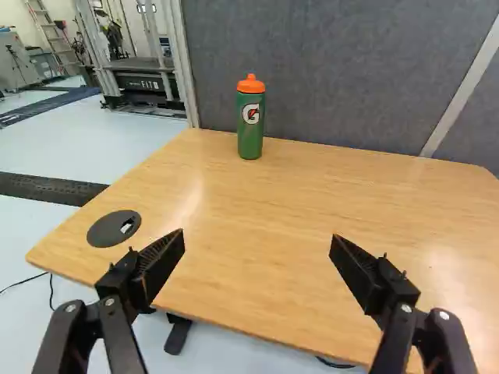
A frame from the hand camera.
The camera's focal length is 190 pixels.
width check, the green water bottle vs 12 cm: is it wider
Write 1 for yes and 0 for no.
0
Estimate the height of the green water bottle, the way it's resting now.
It stands 20.5 cm high.
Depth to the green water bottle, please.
Maybe 46.3 cm.
